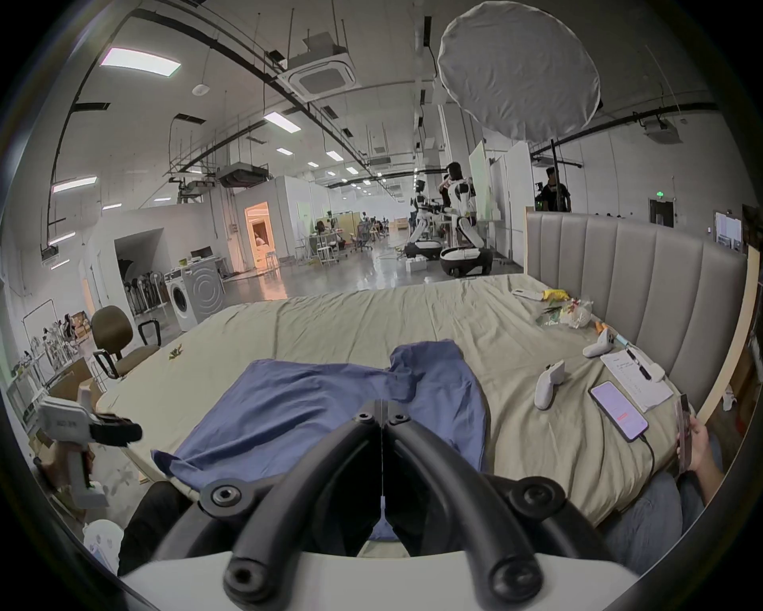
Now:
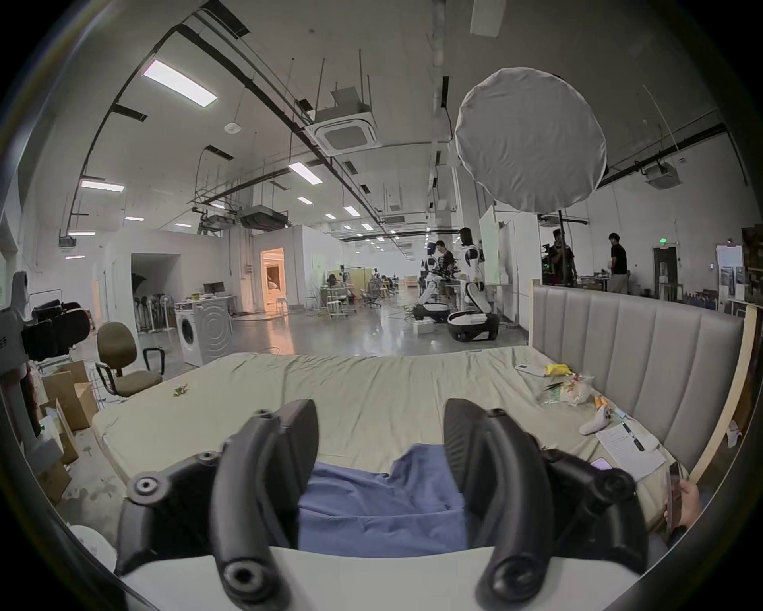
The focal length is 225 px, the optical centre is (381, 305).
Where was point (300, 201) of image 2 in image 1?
[280, 153]
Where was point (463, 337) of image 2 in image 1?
[456, 272]
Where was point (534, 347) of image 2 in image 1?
[529, 274]
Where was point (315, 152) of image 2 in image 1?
[291, 100]
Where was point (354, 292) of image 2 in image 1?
[344, 237]
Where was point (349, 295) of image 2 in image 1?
[339, 240]
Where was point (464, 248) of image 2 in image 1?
[454, 183]
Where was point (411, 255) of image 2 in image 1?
[399, 197]
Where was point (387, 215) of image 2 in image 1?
[372, 158]
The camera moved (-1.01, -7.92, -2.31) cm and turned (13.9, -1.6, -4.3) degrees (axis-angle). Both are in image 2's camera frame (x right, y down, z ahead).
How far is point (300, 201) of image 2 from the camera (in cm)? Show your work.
Match in image 1: (280, 153)
Lens distortion: too large to triangulate
Depth by eye ≈ 785.9 cm
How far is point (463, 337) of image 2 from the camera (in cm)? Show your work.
Match in image 1: (456, 272)
Lens distortion: small
Corrected for the turn = (456, 272) rotated by (-13.9, 1.6, 4.3) degrees = (463, 333)
Shift in y = 333 − 337 = -4 px, too small to triangulate
Depth by eye ≈ 288.2 cm
